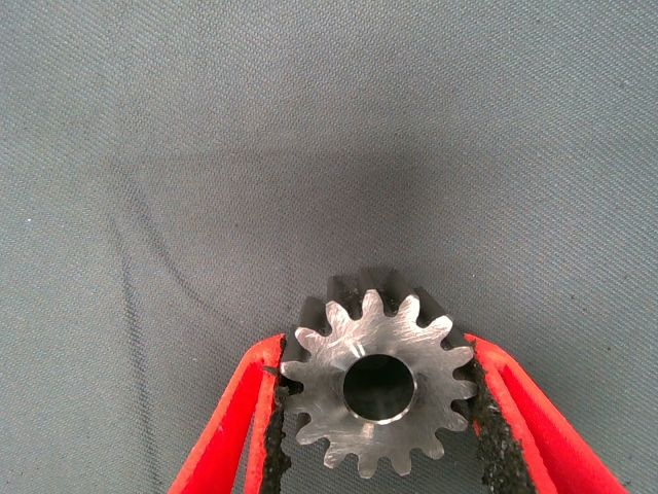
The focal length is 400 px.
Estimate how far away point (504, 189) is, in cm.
10.3
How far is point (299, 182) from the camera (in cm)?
10.2
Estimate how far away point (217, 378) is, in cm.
10.9
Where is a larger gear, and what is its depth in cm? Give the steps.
Pixel: (380, 391)
Opposite edges: (295, 412), (472, 351)
Span in the image = √((472 - 295)² + (412 - 351)²) = 187 px
Physical span ≈ 3.7 cm
Depth = focal length × physical span / span in the image = 400 × 3.7 / 187 = 7.9 cm
